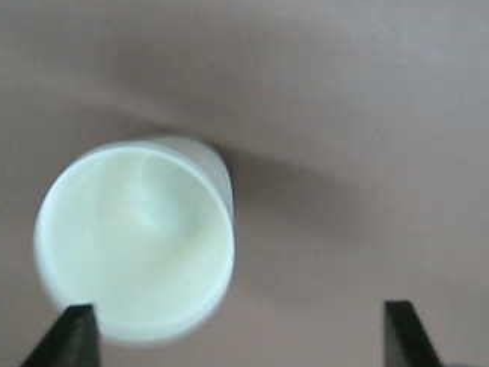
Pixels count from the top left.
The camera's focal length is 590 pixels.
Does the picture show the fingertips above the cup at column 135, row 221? no
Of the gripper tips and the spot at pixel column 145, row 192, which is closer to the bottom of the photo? the gripper tips
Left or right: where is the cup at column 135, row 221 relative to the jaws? left
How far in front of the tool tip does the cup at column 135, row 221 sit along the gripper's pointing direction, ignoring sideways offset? 11.9 centimetres
